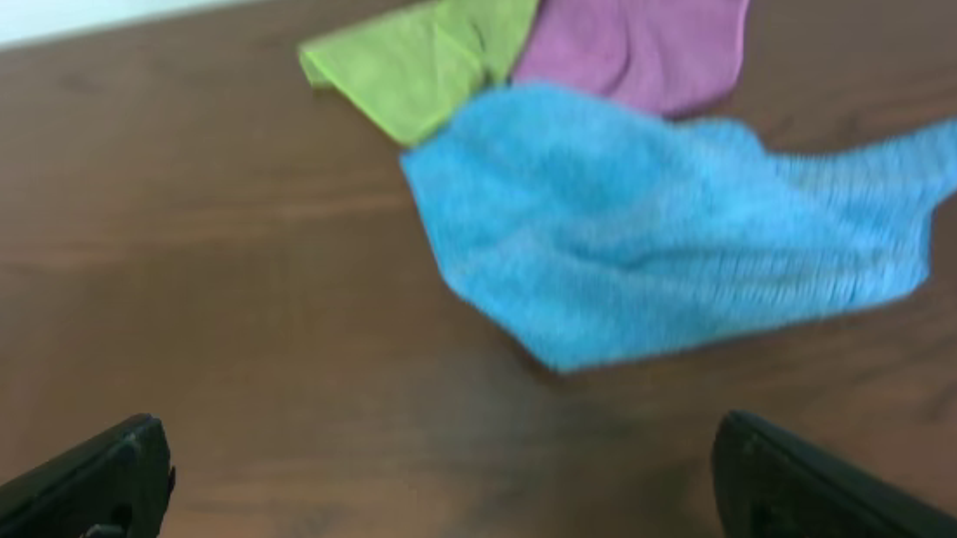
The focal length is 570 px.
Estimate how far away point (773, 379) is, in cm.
26.1
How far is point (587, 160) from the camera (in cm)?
32.5
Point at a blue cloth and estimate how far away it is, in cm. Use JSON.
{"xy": [640, 238], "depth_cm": 28.3}
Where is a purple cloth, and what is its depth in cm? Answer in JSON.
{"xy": [636, 35], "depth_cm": 40.5}
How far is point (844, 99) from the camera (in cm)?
36.9
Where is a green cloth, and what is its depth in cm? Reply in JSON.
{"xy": [409, 63], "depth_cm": 44.4}
